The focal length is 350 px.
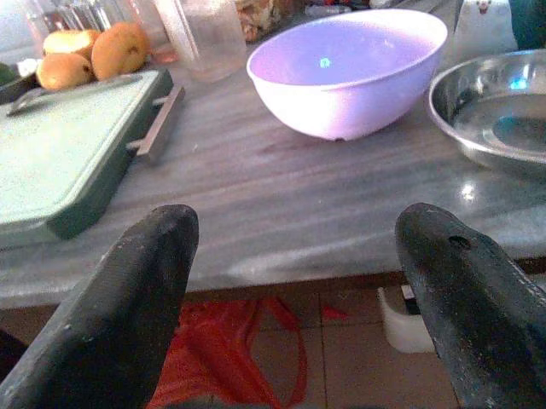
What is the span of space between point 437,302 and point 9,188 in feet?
1.090

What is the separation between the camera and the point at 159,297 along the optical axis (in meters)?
0.073

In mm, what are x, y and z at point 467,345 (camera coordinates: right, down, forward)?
(38, 28, 68)

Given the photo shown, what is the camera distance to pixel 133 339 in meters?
0.062

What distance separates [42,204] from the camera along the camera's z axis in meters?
0.255

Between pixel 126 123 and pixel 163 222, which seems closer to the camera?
pixel 163 222

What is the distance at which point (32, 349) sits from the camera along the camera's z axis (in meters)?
0.055

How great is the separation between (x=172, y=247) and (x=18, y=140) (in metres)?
0.389

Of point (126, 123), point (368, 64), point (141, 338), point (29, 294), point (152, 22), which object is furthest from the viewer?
point (152, 22)

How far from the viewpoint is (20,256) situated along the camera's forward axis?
9.77 inches

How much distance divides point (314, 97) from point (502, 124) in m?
0.131

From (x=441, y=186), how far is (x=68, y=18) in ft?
2.289

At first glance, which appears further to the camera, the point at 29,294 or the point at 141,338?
the point at 29,294

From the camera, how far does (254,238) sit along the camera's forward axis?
21.2 cm

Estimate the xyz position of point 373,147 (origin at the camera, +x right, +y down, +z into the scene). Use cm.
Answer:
(7.0, -4.0, 25.0)

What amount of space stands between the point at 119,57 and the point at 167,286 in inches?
19.84

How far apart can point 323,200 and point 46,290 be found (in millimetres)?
187

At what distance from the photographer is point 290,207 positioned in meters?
0.225

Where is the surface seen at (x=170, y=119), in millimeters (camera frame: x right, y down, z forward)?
(-105, -83, 345)

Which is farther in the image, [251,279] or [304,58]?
[304,58]

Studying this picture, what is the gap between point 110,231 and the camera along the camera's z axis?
24.9cm

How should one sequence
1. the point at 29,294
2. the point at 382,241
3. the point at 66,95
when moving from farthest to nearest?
the point at 66,95 > the point at 29,294 > the point at 382,241

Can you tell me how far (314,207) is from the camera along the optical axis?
0.220 metres
